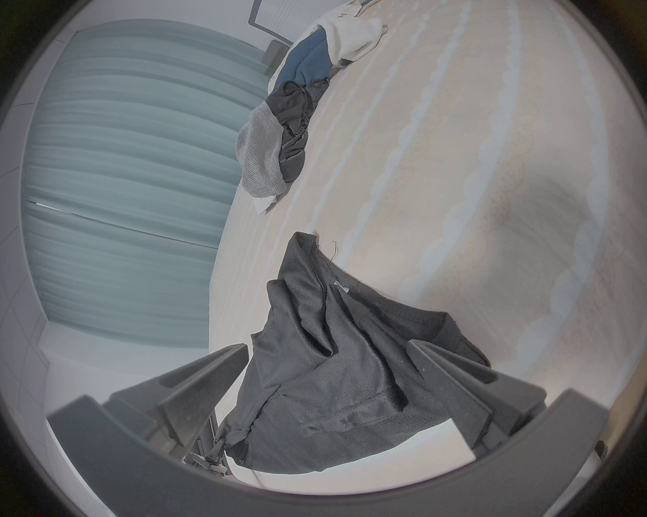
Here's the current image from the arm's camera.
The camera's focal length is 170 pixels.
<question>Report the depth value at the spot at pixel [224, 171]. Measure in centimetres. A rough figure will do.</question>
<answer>Looks like 117 centimetres.</answer>
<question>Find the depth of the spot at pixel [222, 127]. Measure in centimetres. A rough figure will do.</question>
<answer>The camera is 99 centimetres from the spot at pixel [222, 127].</answer>
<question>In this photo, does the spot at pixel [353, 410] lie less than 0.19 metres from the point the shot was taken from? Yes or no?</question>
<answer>yes</answer>
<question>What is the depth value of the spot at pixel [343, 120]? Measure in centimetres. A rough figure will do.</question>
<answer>The depth is 21 centimetres.</answer>
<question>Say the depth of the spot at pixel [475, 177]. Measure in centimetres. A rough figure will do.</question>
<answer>It's about 8 centimetres away.</answer>
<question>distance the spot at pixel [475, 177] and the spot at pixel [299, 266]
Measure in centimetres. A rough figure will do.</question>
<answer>Best guess: 18 centimetres.</answer>
